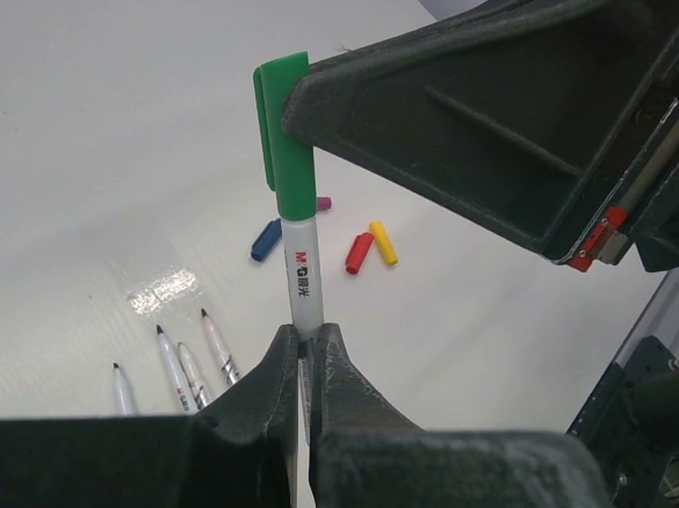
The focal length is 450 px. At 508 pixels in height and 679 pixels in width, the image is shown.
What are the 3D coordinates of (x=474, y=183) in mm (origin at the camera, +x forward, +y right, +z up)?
(124, 37, 19)

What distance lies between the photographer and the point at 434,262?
1.390ft

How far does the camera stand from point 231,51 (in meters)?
0.457

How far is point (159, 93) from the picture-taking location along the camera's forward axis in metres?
0.394

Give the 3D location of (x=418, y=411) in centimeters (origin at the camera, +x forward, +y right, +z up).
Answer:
(34.2, 6.0, -11.9)

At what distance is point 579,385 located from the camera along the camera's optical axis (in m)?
0.422

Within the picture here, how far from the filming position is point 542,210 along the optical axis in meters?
0.127

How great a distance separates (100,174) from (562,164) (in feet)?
1.053

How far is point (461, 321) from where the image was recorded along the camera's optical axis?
40.2cm

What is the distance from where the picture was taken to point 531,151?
0.121 metres

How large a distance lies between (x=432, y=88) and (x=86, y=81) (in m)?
0.362

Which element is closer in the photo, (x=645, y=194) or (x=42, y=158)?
(x=645, y=194)

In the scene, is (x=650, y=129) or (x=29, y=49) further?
(x=29, y=49)

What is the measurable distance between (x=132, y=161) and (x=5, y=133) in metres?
0.086

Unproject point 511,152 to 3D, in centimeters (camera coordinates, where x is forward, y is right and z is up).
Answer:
(12.3, 4.7, 2.8)

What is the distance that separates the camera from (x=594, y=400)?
41.5 centimetres

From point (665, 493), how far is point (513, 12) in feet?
1.518

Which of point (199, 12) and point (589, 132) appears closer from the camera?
point (589, 132)

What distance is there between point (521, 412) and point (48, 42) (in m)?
0.506

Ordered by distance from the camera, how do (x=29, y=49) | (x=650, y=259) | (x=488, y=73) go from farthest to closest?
(x=29, y=49), (x=650, y=259), (x=488, y=73)

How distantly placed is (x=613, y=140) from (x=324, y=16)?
1.691ft

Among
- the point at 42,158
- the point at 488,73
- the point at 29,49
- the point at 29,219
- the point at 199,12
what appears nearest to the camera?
the point at 488,73

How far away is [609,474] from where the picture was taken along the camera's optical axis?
0.373 metres
